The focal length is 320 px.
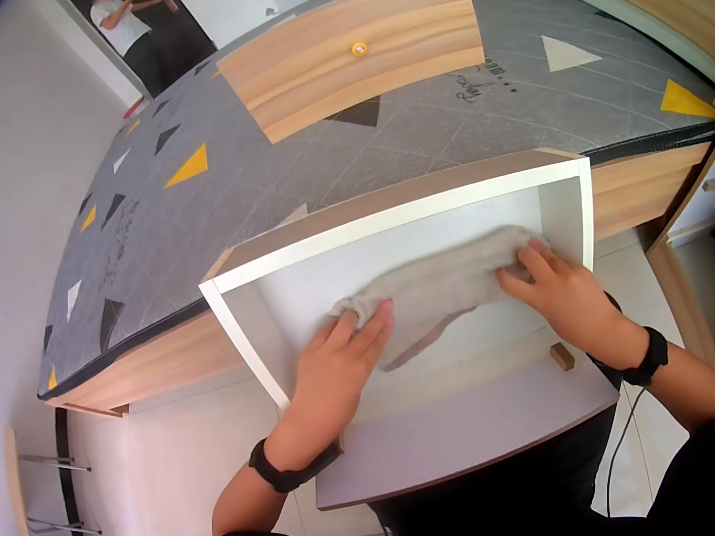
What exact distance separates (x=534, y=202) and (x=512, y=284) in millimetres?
119

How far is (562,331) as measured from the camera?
27.3 centimetres

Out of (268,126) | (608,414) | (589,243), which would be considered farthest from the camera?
(268,126)

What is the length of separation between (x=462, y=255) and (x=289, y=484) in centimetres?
30.7

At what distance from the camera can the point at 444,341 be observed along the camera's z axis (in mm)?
422

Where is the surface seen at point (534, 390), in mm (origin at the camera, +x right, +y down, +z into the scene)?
(228, 155, 350)

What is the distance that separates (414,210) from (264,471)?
0.29m

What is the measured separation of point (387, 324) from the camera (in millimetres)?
358

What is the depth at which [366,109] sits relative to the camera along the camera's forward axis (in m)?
0.47

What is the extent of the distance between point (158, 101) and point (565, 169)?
163.9cm

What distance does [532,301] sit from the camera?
0.933 feet

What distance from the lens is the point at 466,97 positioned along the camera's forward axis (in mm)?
404

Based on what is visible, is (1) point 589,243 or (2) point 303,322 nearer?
(1) point 589,243

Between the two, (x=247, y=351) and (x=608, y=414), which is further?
(x=608, y=414)

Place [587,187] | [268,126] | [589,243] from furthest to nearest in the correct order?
[268,126]
[589,243]
[587,187]

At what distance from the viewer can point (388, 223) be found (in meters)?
0.24

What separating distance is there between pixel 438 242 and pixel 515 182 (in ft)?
0.40

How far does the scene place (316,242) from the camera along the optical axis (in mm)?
245

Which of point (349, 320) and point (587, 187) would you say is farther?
point (349, 320)

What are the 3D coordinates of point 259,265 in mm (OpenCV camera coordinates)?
(-78, -3, 249)

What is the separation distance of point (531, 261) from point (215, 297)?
11.80 inches

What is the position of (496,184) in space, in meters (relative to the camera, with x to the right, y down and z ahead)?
(0.109, -0.069, 0.236)

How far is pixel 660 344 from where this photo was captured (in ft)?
0.67
